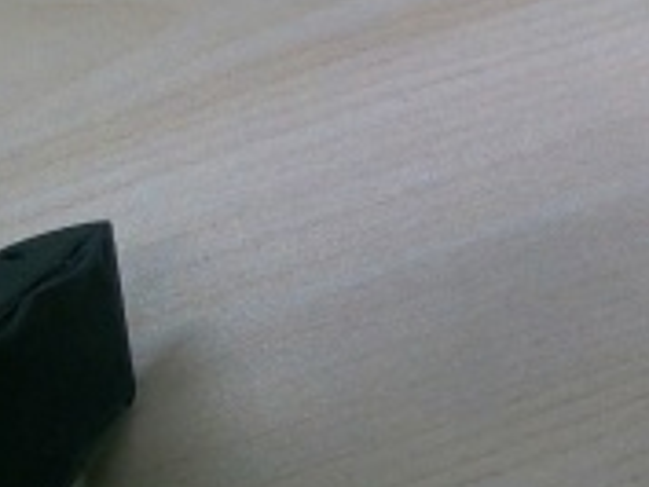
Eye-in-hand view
the point at (27,346) or the point at (5,60) nearer to camera
The point at (27,346)
Can you estimate how far the point at (445,137) is from the point at (27,346)?
2.4 inches
What's the depth to the point at (555,342)?
3.8 inches
Distance of the point at (445,137) from the lens?
4.4 inches
